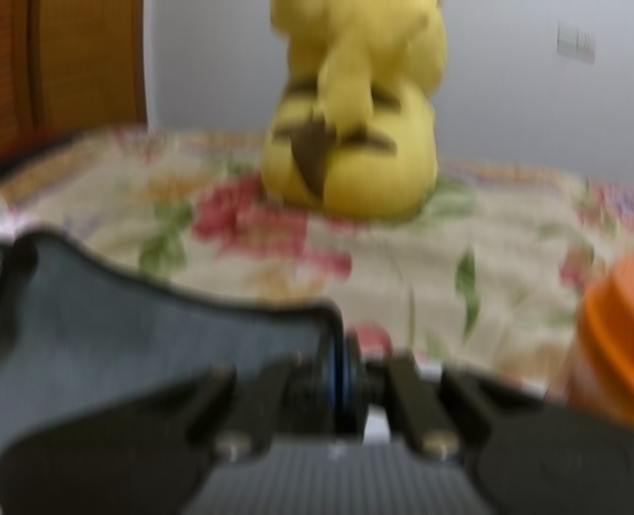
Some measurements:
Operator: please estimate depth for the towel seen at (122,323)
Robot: 0.194m
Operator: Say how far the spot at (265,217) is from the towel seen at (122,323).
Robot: 0.256m
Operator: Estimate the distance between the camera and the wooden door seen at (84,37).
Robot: 1.086m
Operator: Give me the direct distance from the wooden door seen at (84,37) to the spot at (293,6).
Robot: 1.448m
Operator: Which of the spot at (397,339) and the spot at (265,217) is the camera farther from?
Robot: The spot at (265,217)
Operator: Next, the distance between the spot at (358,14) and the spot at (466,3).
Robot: 1.093m
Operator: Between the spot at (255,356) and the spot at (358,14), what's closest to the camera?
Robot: The spot at (255,356)
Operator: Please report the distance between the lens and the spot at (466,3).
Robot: 0.975m
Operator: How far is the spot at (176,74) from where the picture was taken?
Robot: 1.490m
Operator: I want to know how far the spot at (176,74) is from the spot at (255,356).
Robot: 1.766m
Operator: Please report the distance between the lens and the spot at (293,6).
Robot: 0.328m
